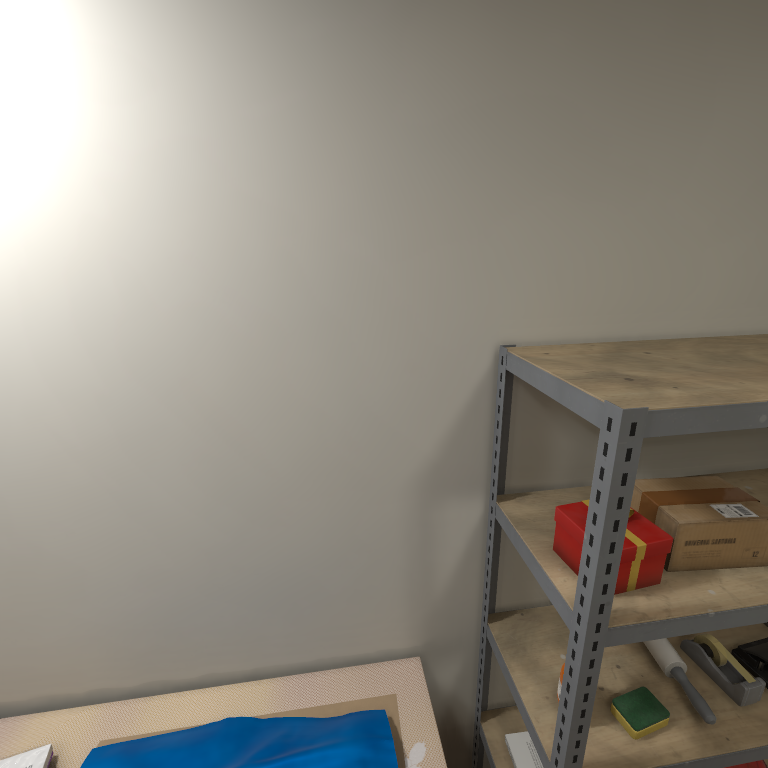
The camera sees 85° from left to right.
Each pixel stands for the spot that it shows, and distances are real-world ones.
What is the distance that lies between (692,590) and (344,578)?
728 mm

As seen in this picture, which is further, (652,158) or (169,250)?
(652,158)

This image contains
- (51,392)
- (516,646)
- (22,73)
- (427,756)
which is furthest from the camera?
(516,646)

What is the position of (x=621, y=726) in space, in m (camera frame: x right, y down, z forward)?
(0.496, 0.715, 0.875)

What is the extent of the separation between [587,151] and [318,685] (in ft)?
4.49

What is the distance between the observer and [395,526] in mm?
1031

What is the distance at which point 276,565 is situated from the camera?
101.6 centimetres

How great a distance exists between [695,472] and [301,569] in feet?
3.48

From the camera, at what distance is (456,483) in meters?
1.02

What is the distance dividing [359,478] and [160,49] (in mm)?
879

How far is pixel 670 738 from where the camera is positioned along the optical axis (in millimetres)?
852

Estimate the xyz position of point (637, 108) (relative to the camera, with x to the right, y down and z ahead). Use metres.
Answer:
(0.497, -0.540, 0.822)

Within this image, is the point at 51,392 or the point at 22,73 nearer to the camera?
the point at 22,73

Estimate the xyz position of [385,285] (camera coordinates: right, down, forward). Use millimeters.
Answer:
(3, -201, 854)

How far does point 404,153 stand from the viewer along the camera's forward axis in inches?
30.96

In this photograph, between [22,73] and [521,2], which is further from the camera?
[521,2]

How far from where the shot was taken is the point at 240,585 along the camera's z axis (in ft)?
3.34

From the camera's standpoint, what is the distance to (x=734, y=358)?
79.8cm

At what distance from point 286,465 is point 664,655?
0.98 metres

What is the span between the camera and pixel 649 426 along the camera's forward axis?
1.856 feet

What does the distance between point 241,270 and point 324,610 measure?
2.800 feet

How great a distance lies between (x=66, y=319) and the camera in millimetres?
788

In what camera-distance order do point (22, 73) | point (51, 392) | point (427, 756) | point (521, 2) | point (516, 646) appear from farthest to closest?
point (516, 646) → point (427, 756) → point (51, 392) → point (521, 2) → point (22, 73)
